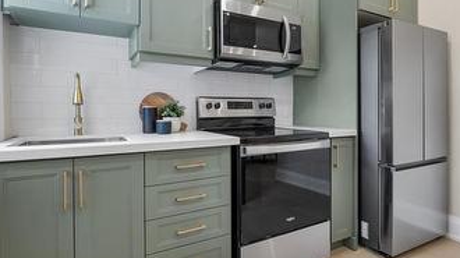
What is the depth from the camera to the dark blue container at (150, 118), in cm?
176.3
